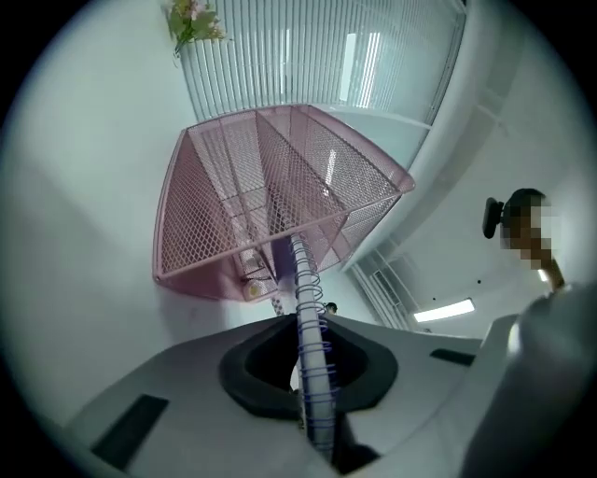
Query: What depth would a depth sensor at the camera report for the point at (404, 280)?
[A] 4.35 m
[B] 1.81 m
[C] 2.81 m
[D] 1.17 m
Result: C
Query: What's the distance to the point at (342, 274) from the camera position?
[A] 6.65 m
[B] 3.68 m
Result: B
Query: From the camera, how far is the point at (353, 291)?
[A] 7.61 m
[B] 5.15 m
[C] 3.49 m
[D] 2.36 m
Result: C
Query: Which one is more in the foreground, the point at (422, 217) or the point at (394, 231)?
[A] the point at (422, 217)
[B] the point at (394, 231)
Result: A
